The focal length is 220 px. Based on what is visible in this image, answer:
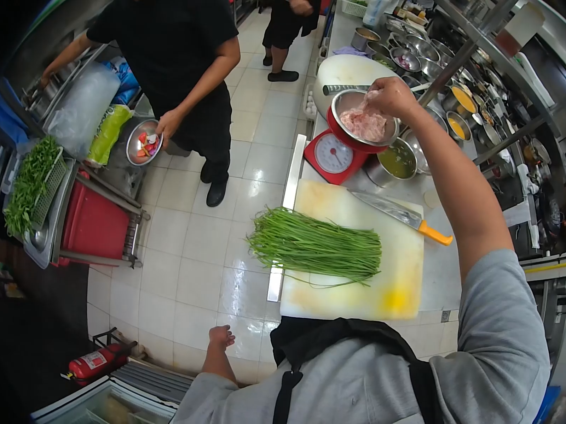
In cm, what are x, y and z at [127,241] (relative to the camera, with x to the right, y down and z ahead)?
(-114.7, 19.6, 127.9)

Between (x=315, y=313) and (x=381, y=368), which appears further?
(x=315, y=313)

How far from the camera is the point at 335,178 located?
1.858ft

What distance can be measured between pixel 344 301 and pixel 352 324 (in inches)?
7.41

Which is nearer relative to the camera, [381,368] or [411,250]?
[381,368]

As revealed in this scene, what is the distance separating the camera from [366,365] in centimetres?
23.0

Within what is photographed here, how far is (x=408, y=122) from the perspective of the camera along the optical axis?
304mm

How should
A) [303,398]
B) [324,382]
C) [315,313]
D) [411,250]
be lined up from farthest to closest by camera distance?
[411,250] > [315,313] > [324,382] > [303,398]

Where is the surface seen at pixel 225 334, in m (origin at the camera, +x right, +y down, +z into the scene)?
(-0.187, 0.377, 0.587)

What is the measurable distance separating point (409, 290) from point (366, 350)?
305 mm

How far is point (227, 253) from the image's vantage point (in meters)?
1.33

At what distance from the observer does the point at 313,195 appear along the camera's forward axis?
54.4 cm

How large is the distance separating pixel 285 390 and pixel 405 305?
0.44 meters

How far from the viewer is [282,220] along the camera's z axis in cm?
50.5

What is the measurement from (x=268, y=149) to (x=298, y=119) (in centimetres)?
35.6

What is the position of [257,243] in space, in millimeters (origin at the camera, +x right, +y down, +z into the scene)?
(-62, 75, 514)

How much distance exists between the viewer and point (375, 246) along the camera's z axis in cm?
47.6

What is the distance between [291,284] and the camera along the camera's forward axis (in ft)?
1.58

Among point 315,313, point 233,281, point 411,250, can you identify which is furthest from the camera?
point 233,281

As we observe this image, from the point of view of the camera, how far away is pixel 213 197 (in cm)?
135.6

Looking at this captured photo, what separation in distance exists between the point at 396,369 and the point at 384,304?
0.31 metres

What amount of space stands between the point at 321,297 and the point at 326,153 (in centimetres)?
36.5

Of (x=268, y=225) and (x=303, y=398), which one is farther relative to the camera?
(x=268, y=225)
